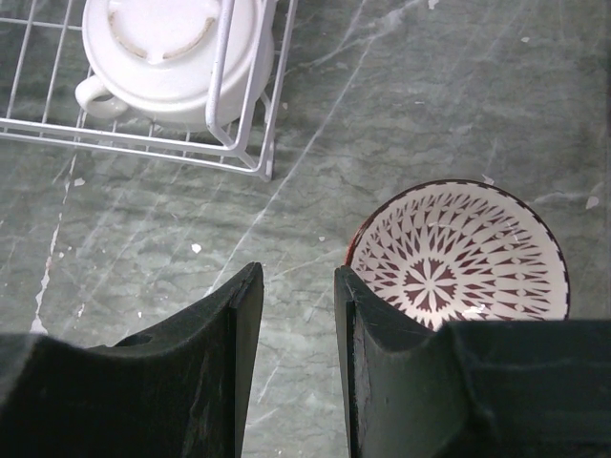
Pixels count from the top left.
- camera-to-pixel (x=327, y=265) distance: 28.5cm
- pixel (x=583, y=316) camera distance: 27.1cm
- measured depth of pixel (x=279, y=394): 28.0cm
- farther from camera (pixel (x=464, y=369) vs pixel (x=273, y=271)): pixel (x=273, y=271)
